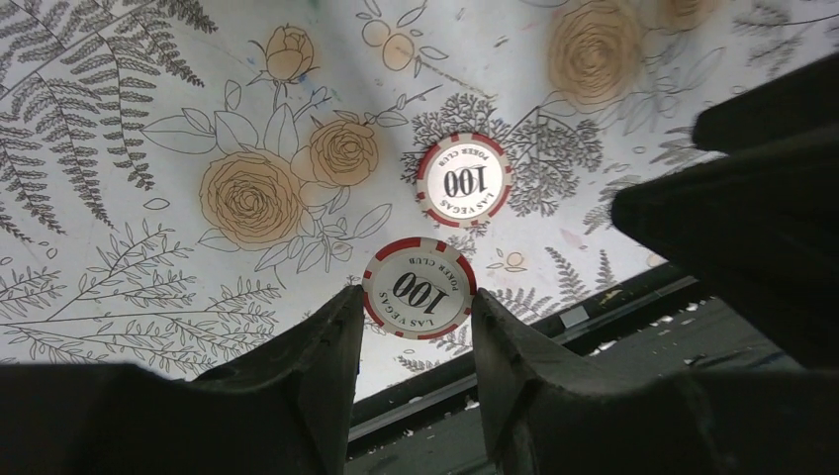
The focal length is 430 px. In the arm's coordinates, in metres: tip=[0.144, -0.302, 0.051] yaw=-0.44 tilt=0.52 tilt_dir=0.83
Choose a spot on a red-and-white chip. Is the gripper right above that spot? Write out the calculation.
Red-and-white chip: pixel (418, 282)
Where the gripper would land: (415, 295)
Error right in the image ≈ 0.001 m
Error up in the image ≈ 0.006 m
Image right, in the arm's axes = (cos(yaw), sin(yaw)) = (cos(-0.44), sin(-0.44)) = (0.905, -0.426)
Image up, in the arm's axes = (-sin(yaw), cos(yaw)) = (0.426, 0.905)
Move = error right × image right + error up × image up = 0.001 × (0.905, -0.426) + 0.006 × (0.426, 0.905) = (0.003, 0.005) m
Goal = tip + move = (0.144, -0.302) + (0.003, 0.005) = (0.147, -0.297) m
Distance to move = √(0.003² + 0.005²) = 0.006 m
Lined up (within 0.02 m)? 0.006 < 0.02, so yes
